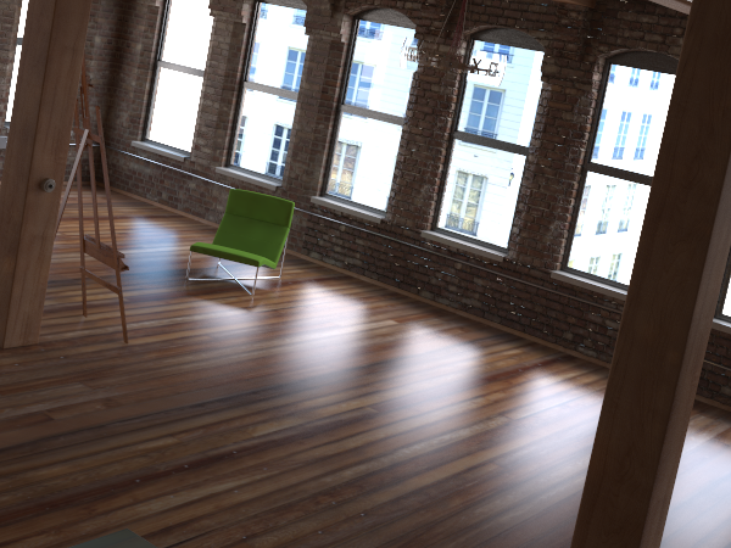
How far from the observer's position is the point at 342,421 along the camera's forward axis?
723cm

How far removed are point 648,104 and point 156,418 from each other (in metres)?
5.42

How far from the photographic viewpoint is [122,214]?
12265 millimetres

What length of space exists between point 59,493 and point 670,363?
3015mm

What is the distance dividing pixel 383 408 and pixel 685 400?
10.5 ft

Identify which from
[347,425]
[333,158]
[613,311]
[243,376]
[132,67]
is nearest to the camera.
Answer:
[347,425]

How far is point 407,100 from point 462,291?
209cm

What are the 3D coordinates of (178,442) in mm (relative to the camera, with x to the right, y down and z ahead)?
(-1088, 973, 6370)

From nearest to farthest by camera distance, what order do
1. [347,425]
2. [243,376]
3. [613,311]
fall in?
[347,425]
[243,376]
[613,311]

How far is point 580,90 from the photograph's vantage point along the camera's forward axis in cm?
984

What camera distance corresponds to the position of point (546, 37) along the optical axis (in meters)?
9.94

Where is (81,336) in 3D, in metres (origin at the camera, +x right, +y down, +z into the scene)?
(-2.06, 0.45, 7.85)

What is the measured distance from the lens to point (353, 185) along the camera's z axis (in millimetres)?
11608

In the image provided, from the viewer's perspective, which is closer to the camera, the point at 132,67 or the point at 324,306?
the point at 324,306

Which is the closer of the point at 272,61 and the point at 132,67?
the point at 272,61

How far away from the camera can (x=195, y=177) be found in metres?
12.8

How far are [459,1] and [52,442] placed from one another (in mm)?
6286

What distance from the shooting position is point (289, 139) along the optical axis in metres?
12.1

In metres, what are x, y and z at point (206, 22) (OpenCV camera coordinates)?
(-1.92, -3.03, 12.76)

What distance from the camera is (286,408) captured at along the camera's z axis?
7.26 meters

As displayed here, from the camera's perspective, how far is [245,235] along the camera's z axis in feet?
34.5

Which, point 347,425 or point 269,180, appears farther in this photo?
point 269,180

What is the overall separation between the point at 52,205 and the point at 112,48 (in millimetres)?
6627
